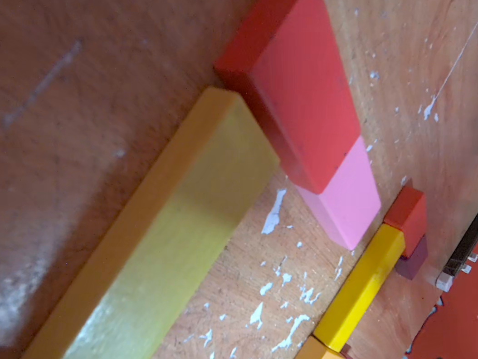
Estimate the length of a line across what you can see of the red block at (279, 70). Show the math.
Actual span ≈ 6.2 cm
Edges: (259, 0), (315, 193)
Span in the image = √((315 − 259)² + (193 − 0)²) = 201 px
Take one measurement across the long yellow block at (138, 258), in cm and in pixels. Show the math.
Actual span ≈ 3.0 cm
Edges: (104, 235), (191, 295)
Span in the image = √((191 − 104)² + (295 − 235)²) = 106 px
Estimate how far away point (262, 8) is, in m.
0.08
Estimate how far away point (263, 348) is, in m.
0.17
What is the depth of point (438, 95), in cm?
19.1
